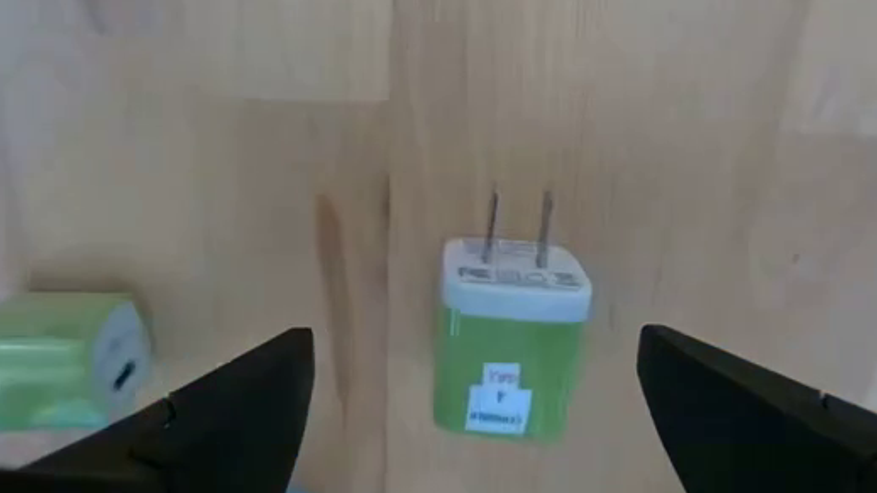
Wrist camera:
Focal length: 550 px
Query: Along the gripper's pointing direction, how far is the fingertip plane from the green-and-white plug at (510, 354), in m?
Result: 0.008 m.
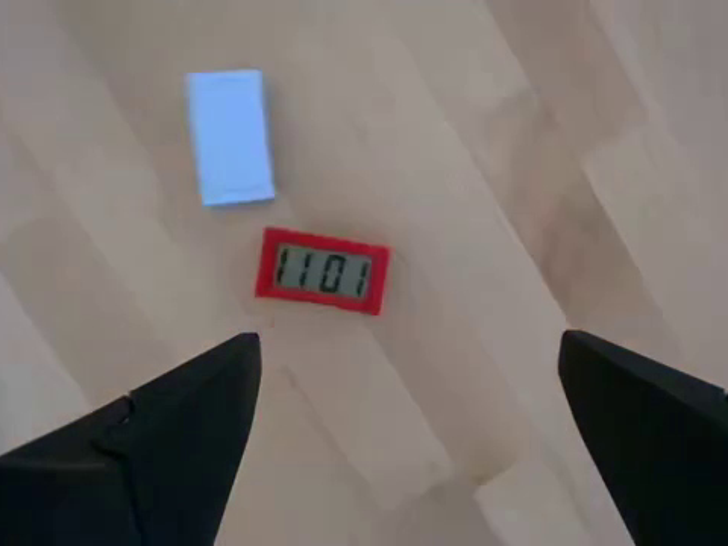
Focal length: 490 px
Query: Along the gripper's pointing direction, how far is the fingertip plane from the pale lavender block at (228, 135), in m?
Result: 0.146 m.
